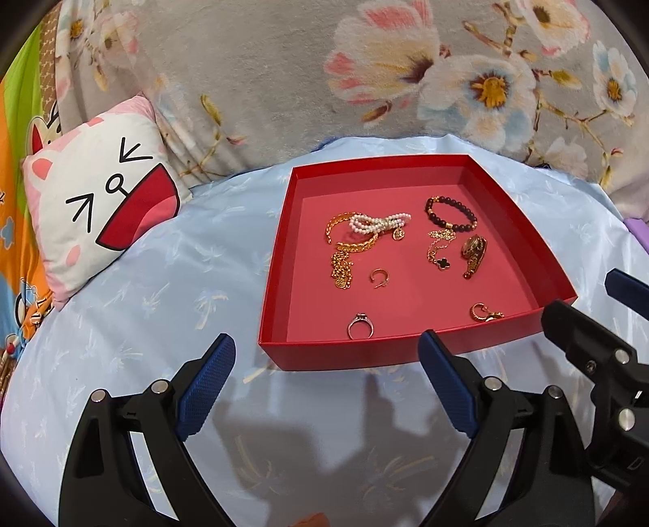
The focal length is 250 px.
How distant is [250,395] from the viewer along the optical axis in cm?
15.9

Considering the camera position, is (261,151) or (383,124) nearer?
(383,124)

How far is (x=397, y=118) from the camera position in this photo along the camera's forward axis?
1.133 feet

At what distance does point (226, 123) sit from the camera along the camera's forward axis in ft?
1.250

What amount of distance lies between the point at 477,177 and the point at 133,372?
1.472 feet

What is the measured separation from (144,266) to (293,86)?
36.4 centimetres

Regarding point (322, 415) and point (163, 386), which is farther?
point (322, 415)

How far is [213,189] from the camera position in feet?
1.385

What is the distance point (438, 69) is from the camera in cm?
25.7

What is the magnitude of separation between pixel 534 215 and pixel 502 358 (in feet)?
0.724

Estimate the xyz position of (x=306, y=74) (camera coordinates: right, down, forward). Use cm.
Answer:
(-2.9, -29.2, 30.6)

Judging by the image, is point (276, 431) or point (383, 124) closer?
point (276, 431)

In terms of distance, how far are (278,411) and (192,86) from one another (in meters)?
0.504

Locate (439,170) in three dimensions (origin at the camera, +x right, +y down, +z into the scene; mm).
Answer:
(156, -126, 297)

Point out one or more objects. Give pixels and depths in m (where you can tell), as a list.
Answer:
- grey floral blanket (405, 81): 0.288 m
- clover necklace (443, 263)
- pearl bracelet (379, 222)
- sheet (162, 283): 0.268 m
- dark bead bracelet (450, 211)
- silver ring (360, 326)

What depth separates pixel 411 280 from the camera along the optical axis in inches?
8.55

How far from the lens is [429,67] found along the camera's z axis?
0.258m

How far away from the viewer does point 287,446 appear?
128 mm
